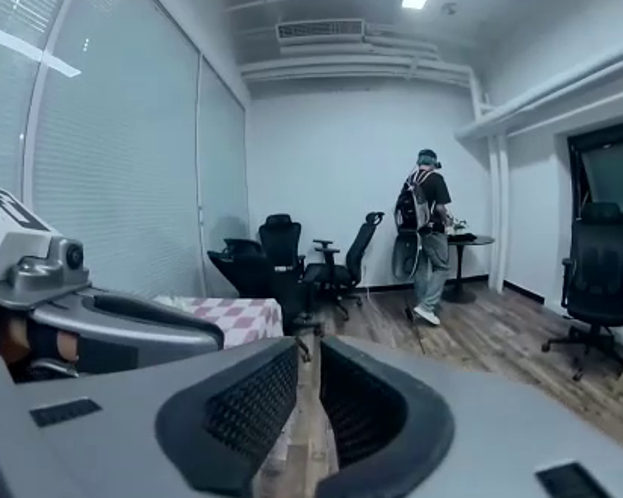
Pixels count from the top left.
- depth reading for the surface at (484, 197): 2.52 m
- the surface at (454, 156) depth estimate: 2.46 m
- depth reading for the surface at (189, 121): 1.26 m
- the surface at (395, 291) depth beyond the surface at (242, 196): 0.51 m
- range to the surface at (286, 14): 1.74 m
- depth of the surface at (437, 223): 1.78 m
